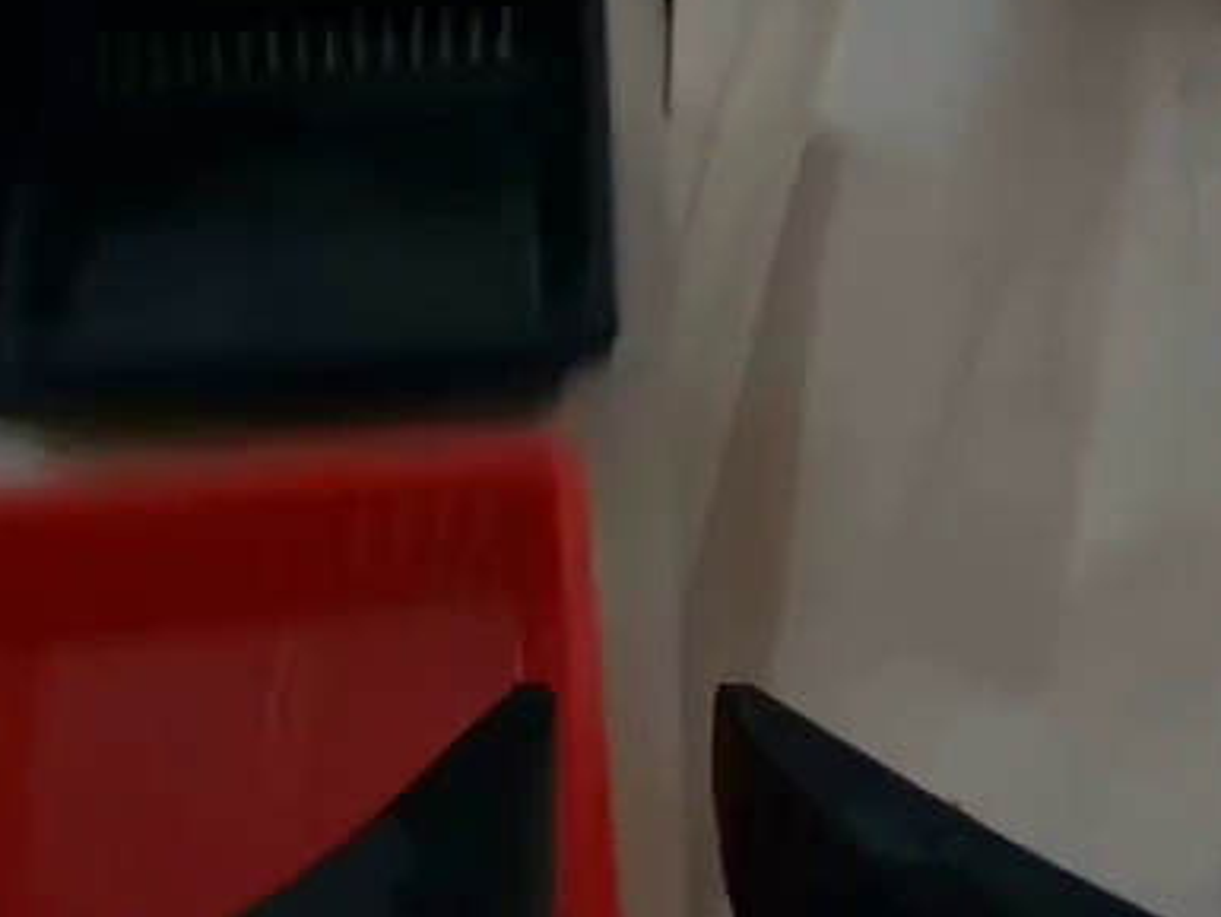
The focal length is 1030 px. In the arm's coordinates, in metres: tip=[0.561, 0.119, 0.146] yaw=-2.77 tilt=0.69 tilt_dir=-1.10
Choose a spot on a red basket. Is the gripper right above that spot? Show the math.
Red basket: at (4, 709)
Where the gripper would land: (653, 830)
Error right in the picture ≈ -0.135 m
Error up in the picture ≈ 0.023 m
Picture right, in the arm's axes = (cos(yaw), sin(yaw)) = (cos(-2.77), sin(-2.77)) = (-0.932, -0.363)
Picture up, in the arm's axes = (-sin(yaw), cos(yaw)) = (0.363, -0.932)
Move = error right × picture right + error up × picture up = -0.135 × (-0.932, -0.363) + 0.023 × (0.363, -0.932) = (0.134, 0.028) m
Target = tip + move = (0.561, 0.119) + (0.134, 0.028) = (0.695, 0.147) m
Distance to move = √(0.134² + 0.028²) = 0.137 m
Lined up (within 0.02 m)? 0.137 ≥ 0.02, so no
